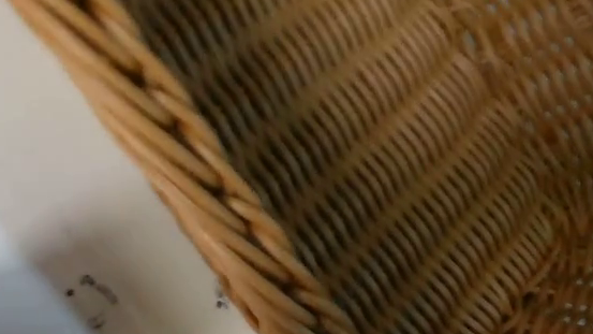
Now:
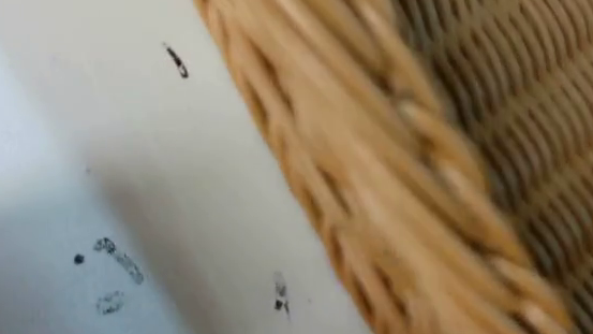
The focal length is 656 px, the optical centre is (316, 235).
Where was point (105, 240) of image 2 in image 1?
[87, 276]
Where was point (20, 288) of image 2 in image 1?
[34, 319]
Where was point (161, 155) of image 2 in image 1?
[119, 209]
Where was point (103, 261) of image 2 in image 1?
[87, 291]
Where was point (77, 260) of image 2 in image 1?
[69, 293]
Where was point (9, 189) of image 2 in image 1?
[15, 251]
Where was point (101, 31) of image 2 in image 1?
[63, 126]
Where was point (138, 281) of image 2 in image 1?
[115, 302]
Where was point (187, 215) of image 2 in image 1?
[144, 249]
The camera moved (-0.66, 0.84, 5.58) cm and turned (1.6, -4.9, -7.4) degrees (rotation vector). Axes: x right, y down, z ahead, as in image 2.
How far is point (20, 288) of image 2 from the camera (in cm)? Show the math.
Match in image 1: (34, 319)
Lens distortion: small
Without the rotation = (34, 319) rotated by (-1.6, 4.9, 7.4) degrees = (88, 302)
Parallax in x = 88 − 20 = 68 px
Pixels from centre = 88 − 316 = -228 px
Depth = (focal length × move right − pixels from centre × move ahead) / parallax = (656 × (-0.66) − (-228) × 5.58) / 68 = (-432.96 − (-1272.24)) / 68 = 839.28 / 68 = 12.3 cm
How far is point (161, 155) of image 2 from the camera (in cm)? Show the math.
Match in image 1: (119, 209)
Lens distortion: small
Without the rotation = (119, 209) rotated by (-1.6, 4.9, 7.4) degrees = (182, 207)
Parallax in y = 207 − 155 = 52 px
Pixels from centre = 207 − 235 = -28 px
Depth = (focal length × move down − pixels from centre × move ahead) / parallax = (656 × 0.84 − (-28) × 5.58) / 52 = (551.04 − (-156.24)) / 52 = 707.28 / 52 = 13.6 cm
